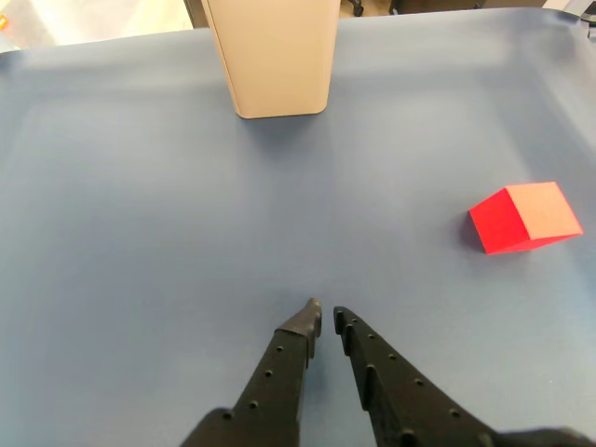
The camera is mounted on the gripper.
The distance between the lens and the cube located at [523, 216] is 11.6 cm.
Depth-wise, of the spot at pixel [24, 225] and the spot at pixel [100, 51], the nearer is the spot at pixel [24, 225].
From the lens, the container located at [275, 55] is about 14.4 cm away.
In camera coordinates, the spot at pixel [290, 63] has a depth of 15.0 cm.
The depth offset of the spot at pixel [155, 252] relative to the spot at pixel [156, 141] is -3.0 cm.
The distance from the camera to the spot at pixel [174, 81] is 20.2 cm.
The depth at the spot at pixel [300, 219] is 15.6 cm.
